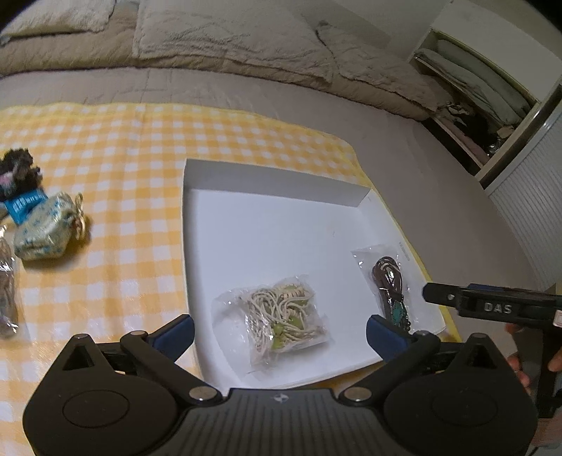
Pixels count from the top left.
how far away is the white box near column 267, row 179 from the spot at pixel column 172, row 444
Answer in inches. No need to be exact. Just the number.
14
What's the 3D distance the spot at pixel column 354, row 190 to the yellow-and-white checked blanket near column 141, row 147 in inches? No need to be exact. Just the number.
14
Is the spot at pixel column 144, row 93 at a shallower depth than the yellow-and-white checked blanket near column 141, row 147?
No.
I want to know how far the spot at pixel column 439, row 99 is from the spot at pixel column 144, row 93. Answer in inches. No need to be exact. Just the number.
59
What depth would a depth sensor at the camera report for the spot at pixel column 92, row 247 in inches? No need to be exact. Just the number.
9
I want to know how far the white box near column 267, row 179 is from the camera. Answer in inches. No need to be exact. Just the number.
14
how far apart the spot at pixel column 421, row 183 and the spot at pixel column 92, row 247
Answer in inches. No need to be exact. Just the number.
31
